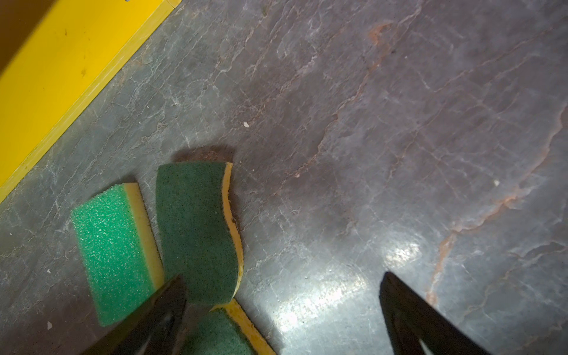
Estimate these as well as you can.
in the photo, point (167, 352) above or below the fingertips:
Below.
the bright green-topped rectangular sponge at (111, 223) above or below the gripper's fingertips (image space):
Above.
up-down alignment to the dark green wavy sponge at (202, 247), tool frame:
Down by 4 cm.
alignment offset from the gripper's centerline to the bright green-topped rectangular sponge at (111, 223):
Left by 16 cm, down by 4 cm.
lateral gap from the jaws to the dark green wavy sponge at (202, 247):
Left by 6 cm.
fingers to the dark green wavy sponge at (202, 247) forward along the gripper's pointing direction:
6 cm.
